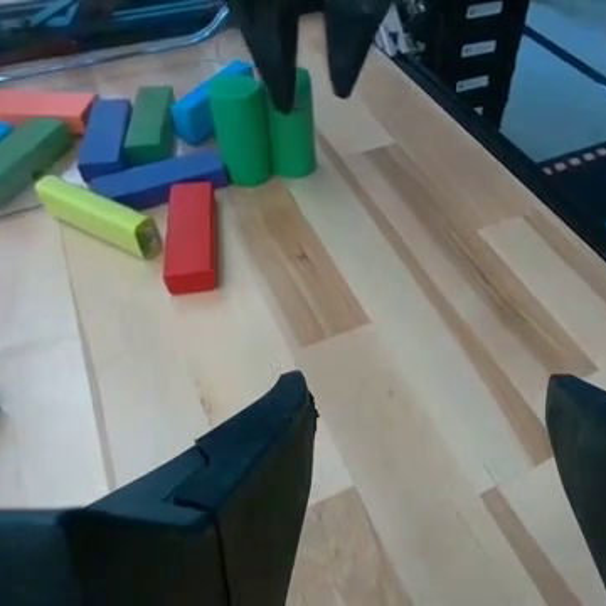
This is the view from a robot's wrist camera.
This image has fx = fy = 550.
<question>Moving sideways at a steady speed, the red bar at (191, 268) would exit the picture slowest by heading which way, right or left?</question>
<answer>right</answer>
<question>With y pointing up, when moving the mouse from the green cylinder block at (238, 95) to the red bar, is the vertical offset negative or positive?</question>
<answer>negative</answer>
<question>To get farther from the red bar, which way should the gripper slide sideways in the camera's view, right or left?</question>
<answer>right</answer>
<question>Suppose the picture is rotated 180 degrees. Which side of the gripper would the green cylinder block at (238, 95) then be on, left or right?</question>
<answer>right</answer>
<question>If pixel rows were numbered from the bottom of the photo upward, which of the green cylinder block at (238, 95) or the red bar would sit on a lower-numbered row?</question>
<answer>the red bar</answer>
